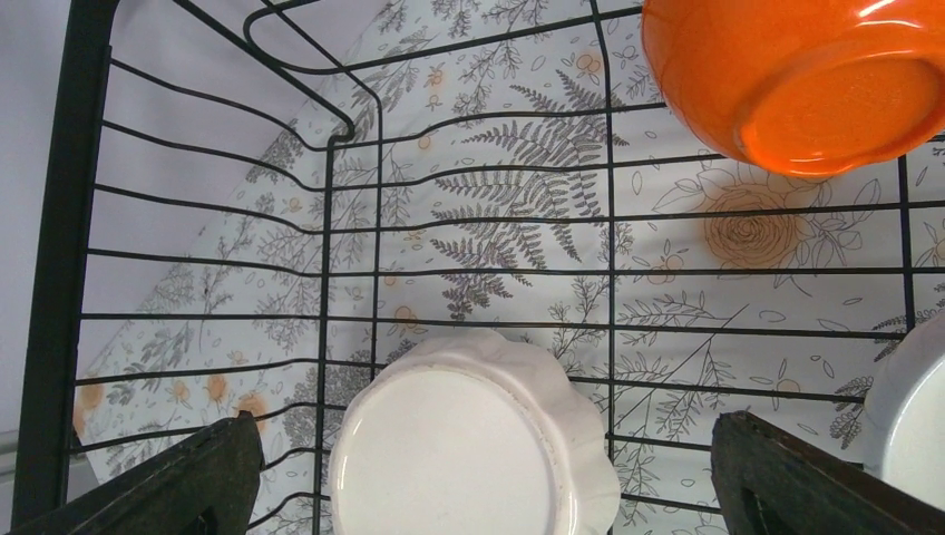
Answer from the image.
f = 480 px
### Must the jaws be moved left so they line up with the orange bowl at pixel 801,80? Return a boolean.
false

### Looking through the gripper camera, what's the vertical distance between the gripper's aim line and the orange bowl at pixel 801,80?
up 62 mm

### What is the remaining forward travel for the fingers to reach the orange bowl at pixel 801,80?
about 77 mm

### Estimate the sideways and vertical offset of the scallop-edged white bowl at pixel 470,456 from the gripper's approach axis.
left 4 mm, down 87 mm

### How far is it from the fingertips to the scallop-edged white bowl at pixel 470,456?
about 118 mm

